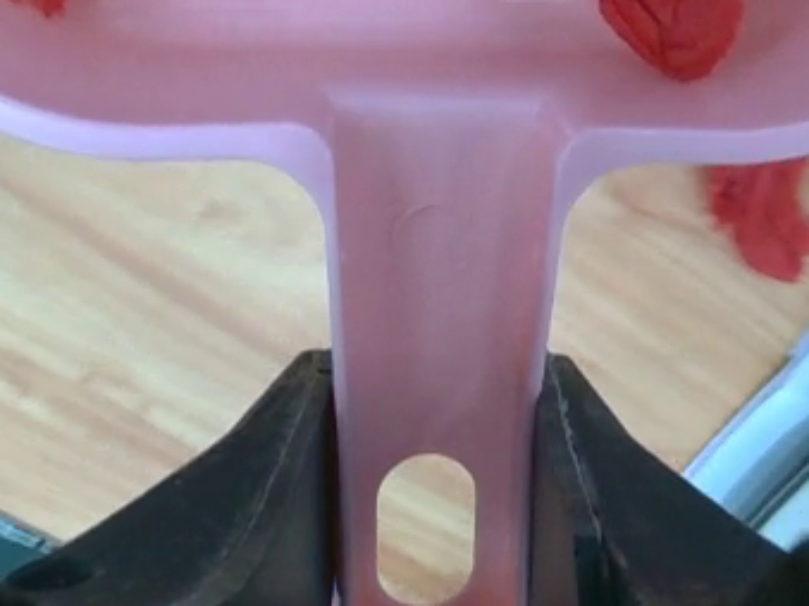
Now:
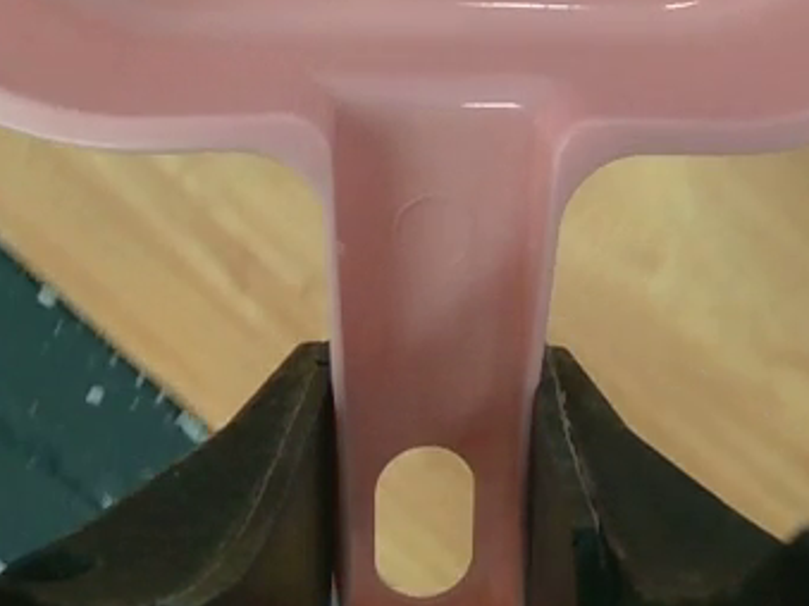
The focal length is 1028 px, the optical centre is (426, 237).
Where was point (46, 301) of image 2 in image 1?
out of view
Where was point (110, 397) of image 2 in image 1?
out of view
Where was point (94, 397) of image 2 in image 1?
out of view
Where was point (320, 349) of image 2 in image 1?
on the gripper
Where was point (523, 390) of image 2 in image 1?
on the gripper
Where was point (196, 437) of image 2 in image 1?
[11, 536]
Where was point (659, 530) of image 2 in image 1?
on the gripper
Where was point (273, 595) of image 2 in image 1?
on the gripper
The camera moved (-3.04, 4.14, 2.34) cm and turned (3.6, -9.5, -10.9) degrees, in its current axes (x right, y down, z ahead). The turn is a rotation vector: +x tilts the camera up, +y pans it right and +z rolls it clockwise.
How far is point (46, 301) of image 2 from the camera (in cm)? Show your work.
In image 1: out of view, so can't triangulate
Depth ≈ 40.1 cm
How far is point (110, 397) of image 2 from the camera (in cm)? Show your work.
In image 1: out of view, so can't triangulate
Depth ≈ 40.8 cm
